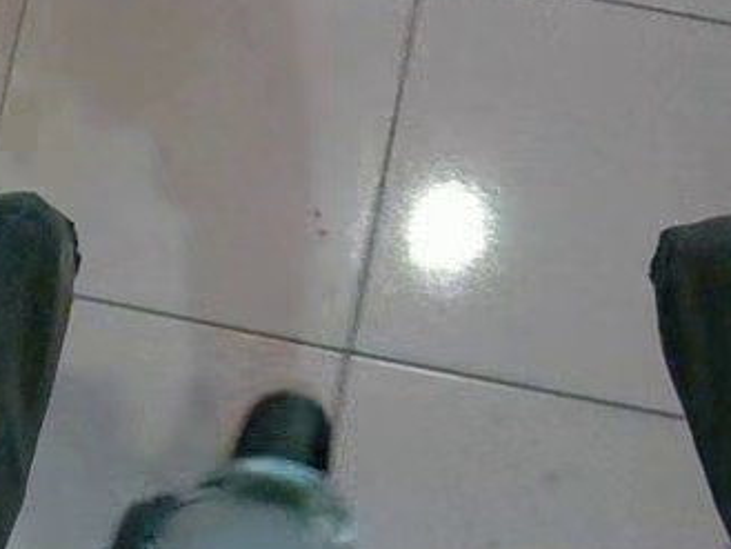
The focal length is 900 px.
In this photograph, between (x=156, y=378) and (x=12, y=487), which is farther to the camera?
(x=156, y=378)

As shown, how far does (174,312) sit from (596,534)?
0.345 meters

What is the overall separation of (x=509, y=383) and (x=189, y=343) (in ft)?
0.776

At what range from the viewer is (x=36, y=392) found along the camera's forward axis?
0.285 feet

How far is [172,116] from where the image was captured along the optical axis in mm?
662

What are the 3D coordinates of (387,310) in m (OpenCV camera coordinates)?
(0.015, 0.026, 0.671)

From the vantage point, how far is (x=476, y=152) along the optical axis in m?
0.681

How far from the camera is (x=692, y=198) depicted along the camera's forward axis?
69.4cm

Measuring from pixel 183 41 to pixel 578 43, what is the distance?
30.1 centimetres

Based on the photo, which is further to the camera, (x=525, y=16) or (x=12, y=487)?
(x=525, y=16)

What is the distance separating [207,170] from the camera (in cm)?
66.3

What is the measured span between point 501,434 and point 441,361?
0.069 meters

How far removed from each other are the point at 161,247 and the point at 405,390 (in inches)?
8.20

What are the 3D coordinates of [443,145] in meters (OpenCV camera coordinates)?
(0.057, -0.097, 0.679)

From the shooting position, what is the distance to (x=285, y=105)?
0.670 metres

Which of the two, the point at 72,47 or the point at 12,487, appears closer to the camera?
the point at 12,487

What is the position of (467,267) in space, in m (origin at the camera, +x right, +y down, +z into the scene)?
(0.074, -0.006, 0.677)

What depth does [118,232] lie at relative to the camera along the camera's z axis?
0.657 m

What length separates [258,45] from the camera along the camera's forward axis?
0.670 m

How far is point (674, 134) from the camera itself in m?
0.695
